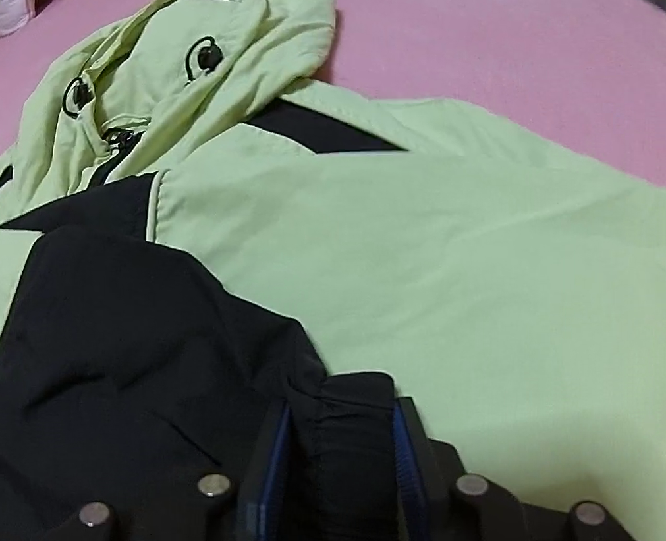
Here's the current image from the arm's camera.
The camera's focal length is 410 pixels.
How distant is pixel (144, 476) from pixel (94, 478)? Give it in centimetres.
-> 1.9 cm
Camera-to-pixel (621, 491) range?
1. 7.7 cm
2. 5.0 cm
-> 1
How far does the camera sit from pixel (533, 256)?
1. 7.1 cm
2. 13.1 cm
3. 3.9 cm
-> 2
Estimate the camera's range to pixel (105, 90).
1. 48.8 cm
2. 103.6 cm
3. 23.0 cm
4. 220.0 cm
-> 3
